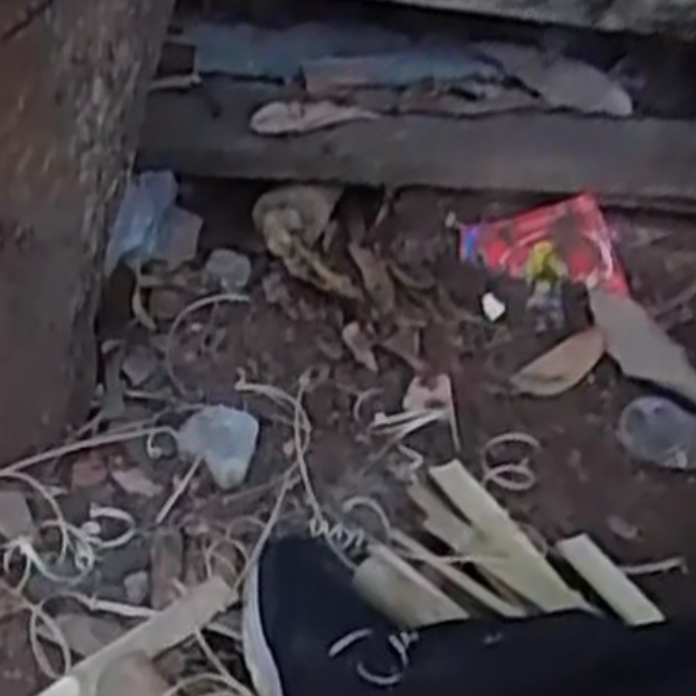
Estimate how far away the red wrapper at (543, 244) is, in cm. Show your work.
Opposite edges: (459, 240), (622, 265)
Physical size ≈ 18.3 cm
Size in the image = √((622 - 459)² + (265 - 240)²) = 165 px
Focal length ≈ 1280 px
Distance from the camera = focal length · physical size / size in the image = 1280 · 18.3 / 165 = 142.0 cm
